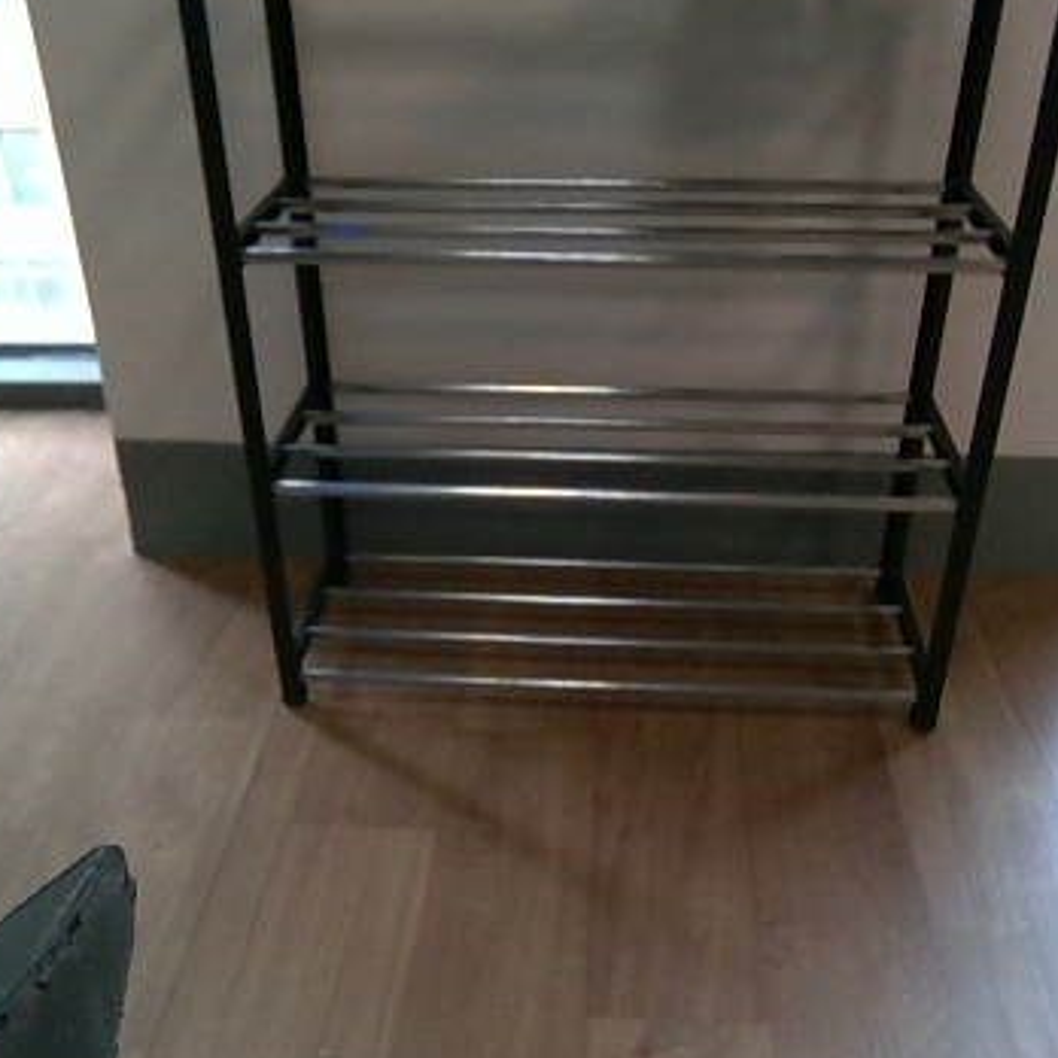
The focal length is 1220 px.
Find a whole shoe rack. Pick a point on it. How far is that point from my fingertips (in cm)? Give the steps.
Where the fingertips would meet: pixel (633, 891), depth ≈ 10.0 cm
Whole shoe rack: pixel (819, 633), depth ≈ 105.0 cm
Ahead = object depth − fingertip depth = 105.0 − 10.0 = 95.0 cm
Right of the fingertips ≈ 23.5 cm
Down from the fingertips ≈ -1.0 cm
Distance = √(ahead² + right² + down²) = √(95.0² + 23.5² + (-1.0)²) = 97.9 cm
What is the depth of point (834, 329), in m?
1.016
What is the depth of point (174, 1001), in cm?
72.2
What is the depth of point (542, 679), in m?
0.993
